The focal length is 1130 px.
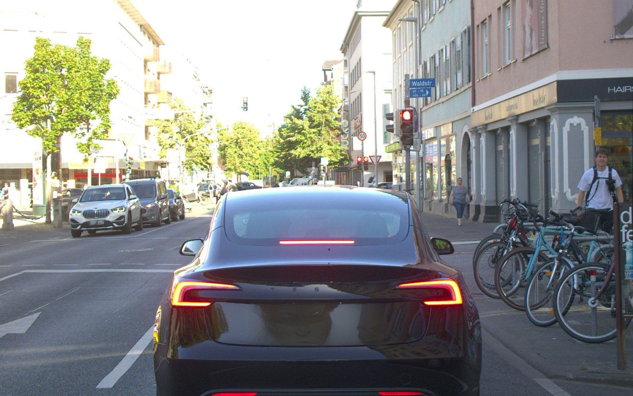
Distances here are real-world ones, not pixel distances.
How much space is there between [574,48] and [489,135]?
1185 cm

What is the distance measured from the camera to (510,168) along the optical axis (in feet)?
122

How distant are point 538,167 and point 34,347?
77.9 ft

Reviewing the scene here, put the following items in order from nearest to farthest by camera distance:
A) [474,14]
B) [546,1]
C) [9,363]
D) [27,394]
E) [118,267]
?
[27,394] < [9,363] < [118,267] < [546,1] < [474,14]

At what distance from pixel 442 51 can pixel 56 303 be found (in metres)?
38.2

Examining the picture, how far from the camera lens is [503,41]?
3590 cm

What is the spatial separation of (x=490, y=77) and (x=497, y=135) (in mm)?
2631

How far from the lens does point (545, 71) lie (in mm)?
29853

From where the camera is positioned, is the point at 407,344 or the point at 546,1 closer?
the point at 407,344

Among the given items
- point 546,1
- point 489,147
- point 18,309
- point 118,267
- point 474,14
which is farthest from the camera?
point 474,14

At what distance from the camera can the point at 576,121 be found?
89.0 ft

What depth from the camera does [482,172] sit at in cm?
3922

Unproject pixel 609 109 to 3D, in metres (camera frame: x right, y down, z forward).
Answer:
(6.53, -1.85, 25.04)

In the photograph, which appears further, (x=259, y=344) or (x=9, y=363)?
(x=9, y=363)

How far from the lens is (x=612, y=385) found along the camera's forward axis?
8215mm

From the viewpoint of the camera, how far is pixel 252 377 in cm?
560

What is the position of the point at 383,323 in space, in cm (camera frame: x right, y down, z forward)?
(35, 65, 576)

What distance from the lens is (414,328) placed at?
5555 mm

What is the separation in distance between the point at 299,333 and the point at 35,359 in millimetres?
4544

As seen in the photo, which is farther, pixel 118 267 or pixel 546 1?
pixel 546 1

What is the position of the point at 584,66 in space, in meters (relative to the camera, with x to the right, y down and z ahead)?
(6.49, -3.04, 27.13)

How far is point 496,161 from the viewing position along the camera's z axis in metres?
37.3

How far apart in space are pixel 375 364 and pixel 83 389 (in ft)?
11.0
